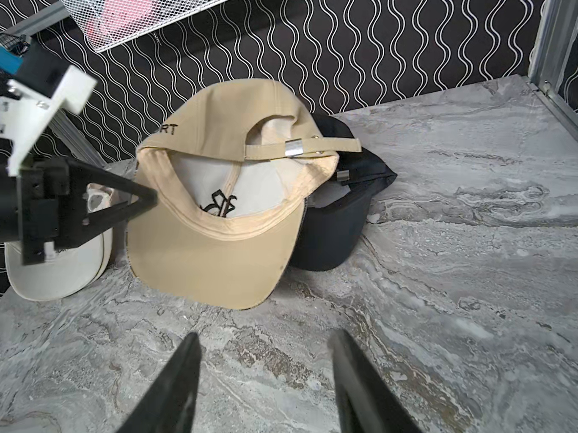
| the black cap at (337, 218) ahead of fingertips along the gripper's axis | 28 cm |
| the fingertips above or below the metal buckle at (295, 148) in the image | Below |
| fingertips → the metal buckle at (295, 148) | 29 cm |
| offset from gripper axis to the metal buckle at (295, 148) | Right 3 cm / down 4 cm |
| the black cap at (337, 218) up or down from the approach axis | Down |
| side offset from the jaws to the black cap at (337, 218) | Right 9 cm |
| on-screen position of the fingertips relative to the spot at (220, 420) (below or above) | Above |
